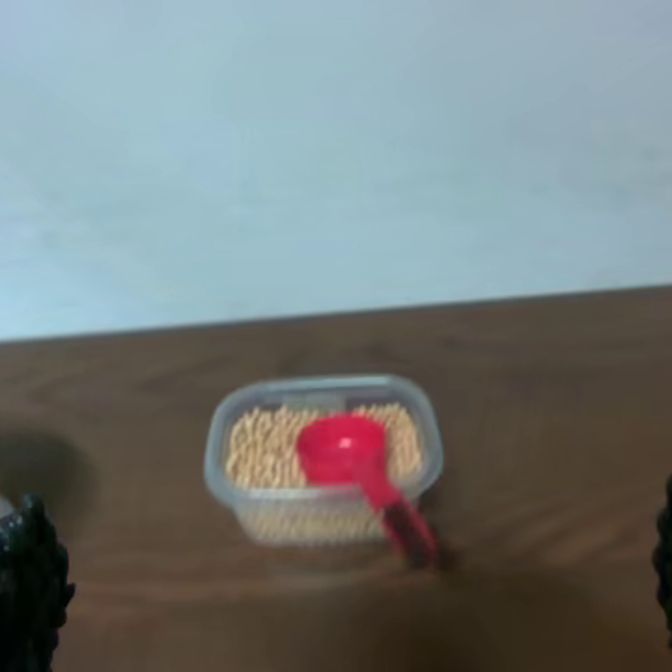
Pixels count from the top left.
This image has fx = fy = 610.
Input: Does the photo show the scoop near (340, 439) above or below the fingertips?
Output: Above
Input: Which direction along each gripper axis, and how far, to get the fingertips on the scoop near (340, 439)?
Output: 0.2 in to the left; 7.1 in down; 11.6 in forward
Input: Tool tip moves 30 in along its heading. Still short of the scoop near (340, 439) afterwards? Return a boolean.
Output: False
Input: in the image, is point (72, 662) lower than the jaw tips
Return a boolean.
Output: True
